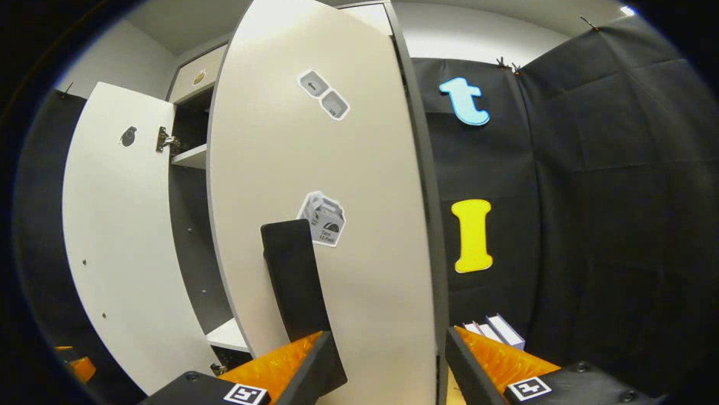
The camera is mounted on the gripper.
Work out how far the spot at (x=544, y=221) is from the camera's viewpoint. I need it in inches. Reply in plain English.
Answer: Looks like 32.5 in.
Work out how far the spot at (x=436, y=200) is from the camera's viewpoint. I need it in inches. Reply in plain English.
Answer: Looks like 12.7 in.
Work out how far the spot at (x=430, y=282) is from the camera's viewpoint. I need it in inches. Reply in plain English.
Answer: Looks like 12.8 in.
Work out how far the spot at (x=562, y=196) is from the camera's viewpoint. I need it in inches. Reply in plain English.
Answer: Looks like 28.7 in.
